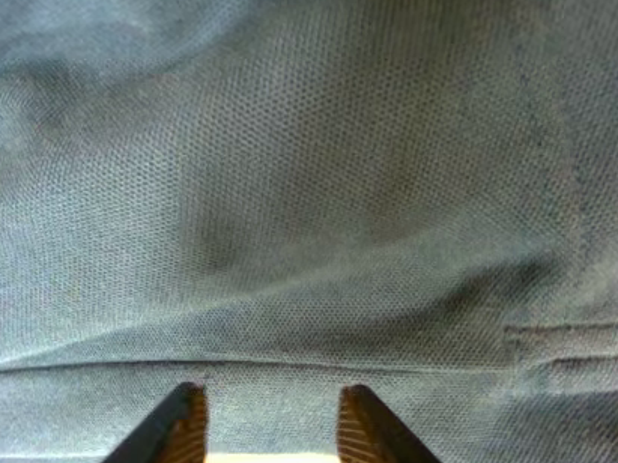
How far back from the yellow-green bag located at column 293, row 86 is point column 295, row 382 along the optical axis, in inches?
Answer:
not in frame
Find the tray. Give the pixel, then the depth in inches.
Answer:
not visible
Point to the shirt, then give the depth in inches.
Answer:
column 247, row 160, 4.5 inches
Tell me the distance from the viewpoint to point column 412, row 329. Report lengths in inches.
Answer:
5.4 inches
